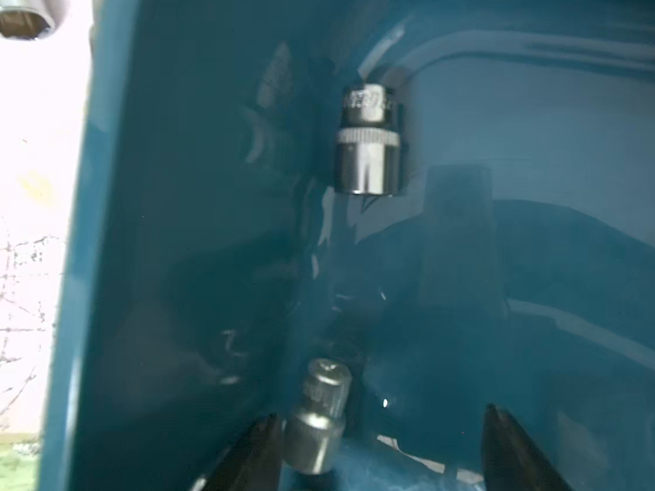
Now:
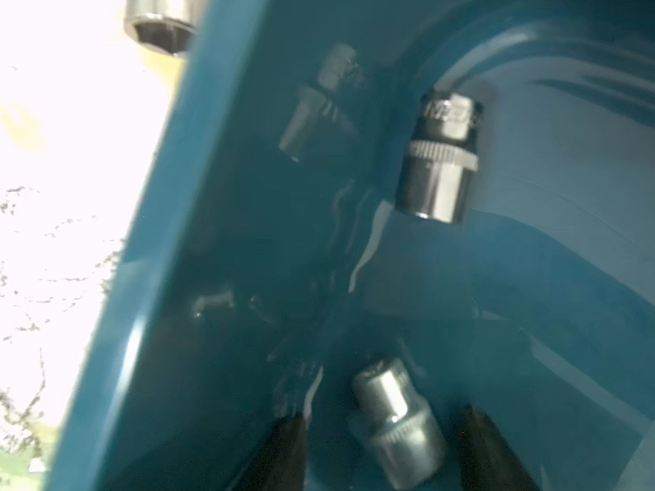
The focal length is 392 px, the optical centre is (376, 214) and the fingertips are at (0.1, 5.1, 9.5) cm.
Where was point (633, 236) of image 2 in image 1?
[561, 173]
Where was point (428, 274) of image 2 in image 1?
[382, 244]
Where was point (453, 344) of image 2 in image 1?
[423, 306]
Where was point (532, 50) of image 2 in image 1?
[434, 32]
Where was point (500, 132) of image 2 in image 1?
[422, 106]
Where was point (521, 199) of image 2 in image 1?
[453, 160]
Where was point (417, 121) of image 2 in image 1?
[341, 112]
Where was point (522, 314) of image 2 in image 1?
[478, 263]
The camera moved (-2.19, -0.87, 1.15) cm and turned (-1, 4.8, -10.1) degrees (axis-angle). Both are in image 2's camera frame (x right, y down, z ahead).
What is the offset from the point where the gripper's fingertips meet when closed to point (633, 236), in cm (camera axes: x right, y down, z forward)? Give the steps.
Match in image 1: (561, 173)
Lens distortion: small
Without the rotation = (561, 173) rotated by (1, -4.8, 10.1) degrees = (527, 197)
Disparity in x = 527 - 633 = -106 px
Pixels from centre = 527 - 376 = 151 px
Depth = (focal length * move right - pixels from centre * move ahead) / disparity = (392 * (-2.19) - 151 * 1.15) / (-106) = (-858.48 - 173.65) / (-106) = -1032.13 / (-106) = 9.7 cm
Right of the camera = (x - centre x) * depth / focal length = (633 - 376) * 9.7 / 392 = 6.4 cm
Down from the camera = (y - centre y) * depth / focal length = (236 - 214) * 9.7 / 392 = 0.5 cm
From the fingertips = (right, down, depth) - fingertips = (6.4, 0.5, 9.7) - (0.1, 5.1, 9.5) = (6.3, -4.6, 0.2) cm
Between the fingers? no
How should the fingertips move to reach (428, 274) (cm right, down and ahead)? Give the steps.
Match in image 1: (382, 244)
Lens distortion: small
Without the rotation = (382, 244) rotated by (1, -4.8, 10.1) degrees = (345, 235)
Disparity in x = 345 - 428 = -83 px
Pixels from centre = 345 - 376 = -31 px
Depth = (focal length * move right - pixels from centre * move ahead) / disparity = (392 * (-2.19) - (-31) * 1.15) / (-83) = (-858.48 - (-35.65)) / (-83) = -822.83 / (-83) = 9.9 cm
Right of the camera = (x - centre x) * depth / focal length = (428 - 376) * 9.9 / 392 = 1.3 cm
Down from the camera = (y - centre y) * depth / focal length = (274 - 214) * 9.9 / 392 = 1.5 cm
From the fingertips = (right, down, depth) - fingertips = (1.3, 1.5, 9.9) - (0.1, 5.1, 9.5) = (1.2, -3.6, 0.4) cm
Between the fingers? no
